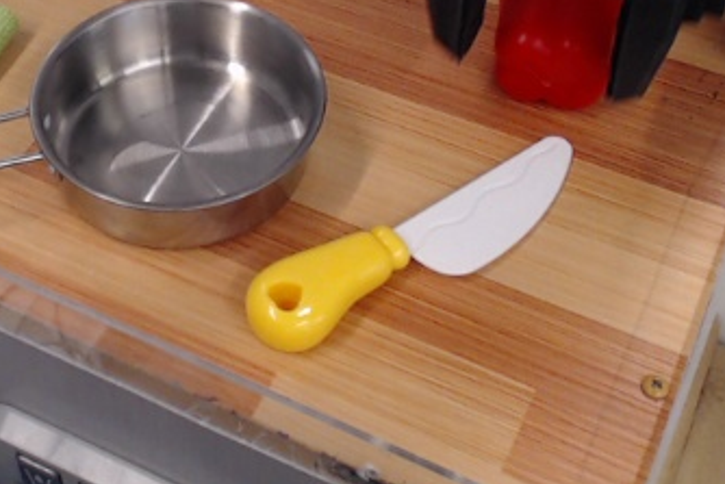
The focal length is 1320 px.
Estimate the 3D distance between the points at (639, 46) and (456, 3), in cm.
5.8
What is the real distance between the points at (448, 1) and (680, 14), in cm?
7.3
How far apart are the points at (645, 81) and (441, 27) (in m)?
0.067
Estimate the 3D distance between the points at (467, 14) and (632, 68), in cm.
5.6
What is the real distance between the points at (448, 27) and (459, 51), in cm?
1.1
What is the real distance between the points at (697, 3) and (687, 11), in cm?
0.5
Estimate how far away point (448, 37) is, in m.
0.439
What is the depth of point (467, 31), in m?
0.447
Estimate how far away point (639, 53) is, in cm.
40.7
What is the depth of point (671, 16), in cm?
39.3
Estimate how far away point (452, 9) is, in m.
0.429
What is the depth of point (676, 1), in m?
0.389
